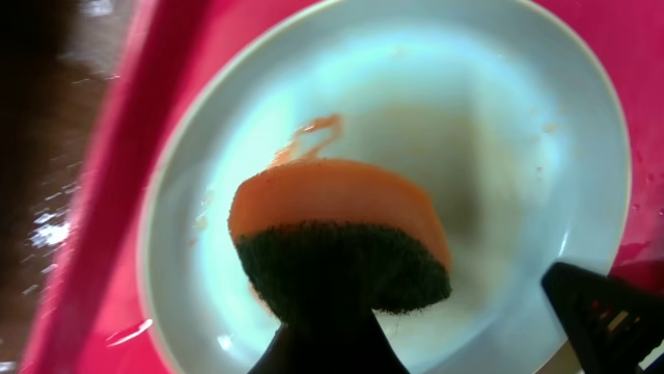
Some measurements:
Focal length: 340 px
How far away does the spot at pixel (461,329) sit from the point where this was shot?
6.4 in
Depth reading at the spot at pixel (33,293)?
4.8 in
What's the camera depth reading for the spot at pixel (233,97)?
4.4 in
